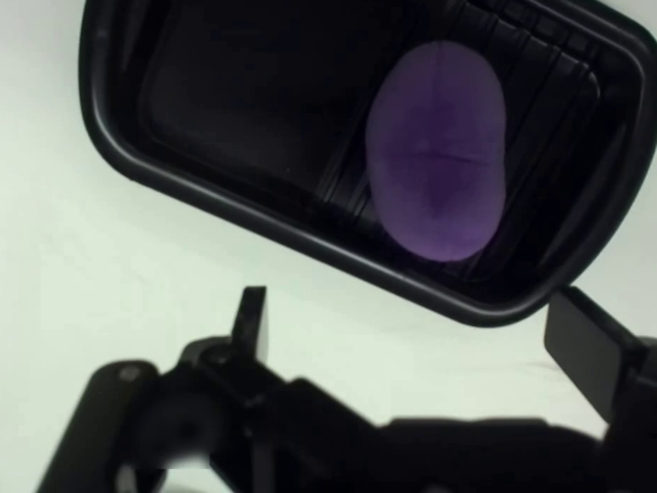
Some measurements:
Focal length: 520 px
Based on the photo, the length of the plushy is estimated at 3.4 inches.
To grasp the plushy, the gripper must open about 2.1 inches.
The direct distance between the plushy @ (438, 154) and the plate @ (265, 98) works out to 3.9 inches.
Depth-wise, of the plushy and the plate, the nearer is the plushy.
